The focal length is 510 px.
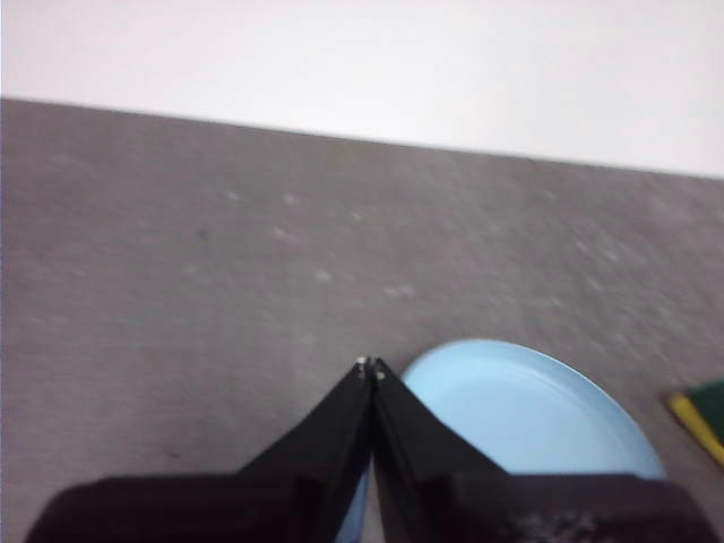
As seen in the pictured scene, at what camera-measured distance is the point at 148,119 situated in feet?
2.301

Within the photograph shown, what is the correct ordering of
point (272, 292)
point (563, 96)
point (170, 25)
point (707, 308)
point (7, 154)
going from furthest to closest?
point (563, 96), point (170, 25), point (707, 308), point (7, 154), point (272, 292)

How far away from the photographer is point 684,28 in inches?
31.12

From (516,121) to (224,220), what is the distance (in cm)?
52.5

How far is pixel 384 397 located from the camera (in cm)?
10.7

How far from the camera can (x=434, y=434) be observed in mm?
91

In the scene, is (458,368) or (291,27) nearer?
(458,368)

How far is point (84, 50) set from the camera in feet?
2.158

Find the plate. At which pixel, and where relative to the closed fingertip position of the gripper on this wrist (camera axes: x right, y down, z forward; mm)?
(532, 413), offset (132, 89, 289)

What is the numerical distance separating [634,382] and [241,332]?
365 mm

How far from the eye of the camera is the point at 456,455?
8.4cm

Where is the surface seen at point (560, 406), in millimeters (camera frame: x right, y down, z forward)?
(157, 111, 426)

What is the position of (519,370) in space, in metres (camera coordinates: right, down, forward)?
(0.128, 0.084, 0.441)

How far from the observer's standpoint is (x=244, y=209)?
0.575 metres

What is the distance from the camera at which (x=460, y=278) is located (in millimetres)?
561

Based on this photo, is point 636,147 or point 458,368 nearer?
point 458,368

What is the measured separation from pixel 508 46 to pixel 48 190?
0.633 metres

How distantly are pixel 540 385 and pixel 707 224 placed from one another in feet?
1.881

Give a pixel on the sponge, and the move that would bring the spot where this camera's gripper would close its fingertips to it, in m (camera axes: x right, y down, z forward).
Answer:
(701, 415), offset (0.286, 0.097, 0.312)
